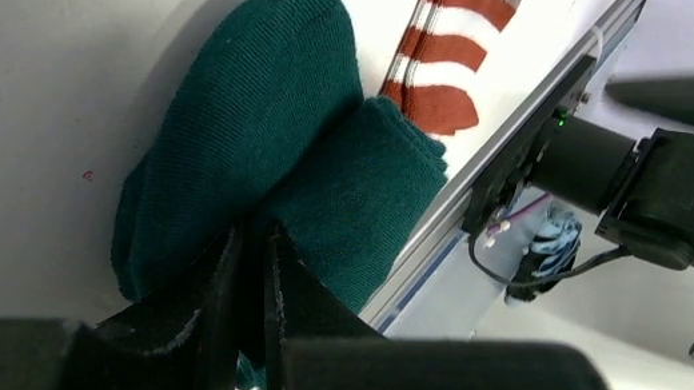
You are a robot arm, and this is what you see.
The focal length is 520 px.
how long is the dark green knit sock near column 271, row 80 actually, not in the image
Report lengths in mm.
The maximum extent of the dark green knit sock near column 271, row 80 is roughly 73 millimeters.
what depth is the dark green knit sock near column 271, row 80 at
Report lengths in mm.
The dark green knit sock near column 271, row 80 is at a depth of 115 millimeters.
